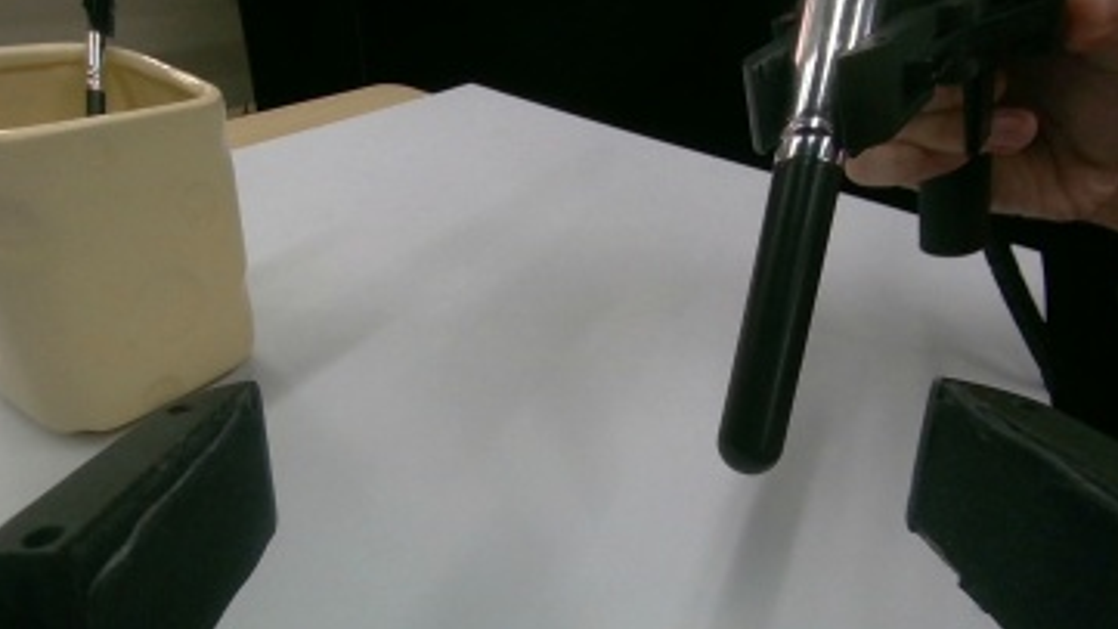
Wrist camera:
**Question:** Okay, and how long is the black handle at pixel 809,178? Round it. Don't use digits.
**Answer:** Eight centimetres

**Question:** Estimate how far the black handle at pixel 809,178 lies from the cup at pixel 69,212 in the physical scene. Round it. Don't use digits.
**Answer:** Twenty centimetres

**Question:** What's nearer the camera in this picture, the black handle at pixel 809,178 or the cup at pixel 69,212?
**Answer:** The black handle

